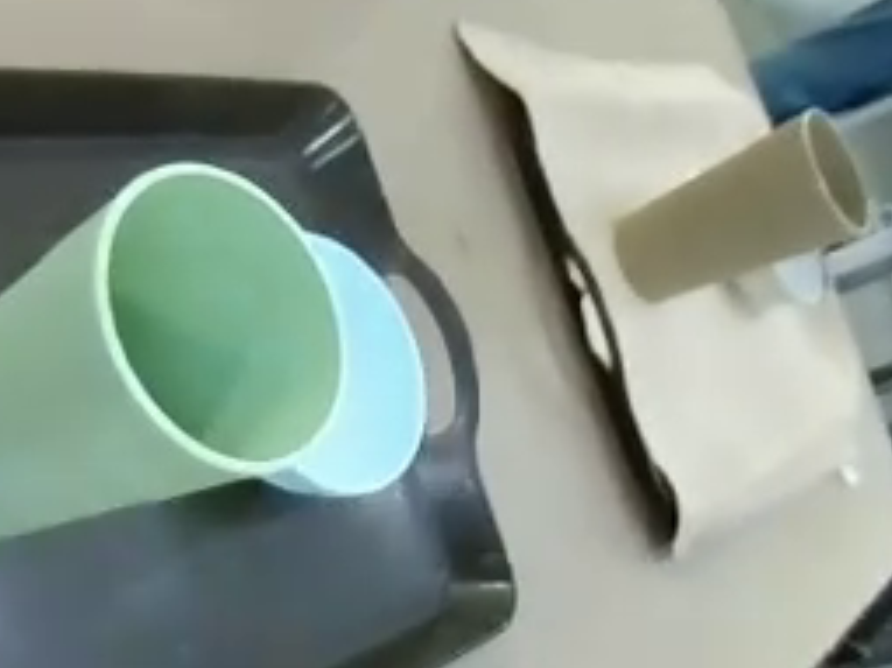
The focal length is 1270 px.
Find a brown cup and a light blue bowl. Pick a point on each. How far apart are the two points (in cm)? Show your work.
Brown cup: pixel (778, 201), depth ≈ 77.8 cm
Light blue bowl: pixel (383, 403), depth ≈ 53.8 cm
Gap across the image ≈ 24.6 cm
Depth gap = 77.8 - 53.8 = 24.0 cm
Straight-line distance = √(gap across the image² + depth gap²) = √(24.6² + 24.0²) = 34.4 cm
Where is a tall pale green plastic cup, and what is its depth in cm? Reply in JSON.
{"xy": [187, 340], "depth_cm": 39.5}
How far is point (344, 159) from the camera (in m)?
0.640
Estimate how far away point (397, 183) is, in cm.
70.1
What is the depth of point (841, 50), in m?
2.726
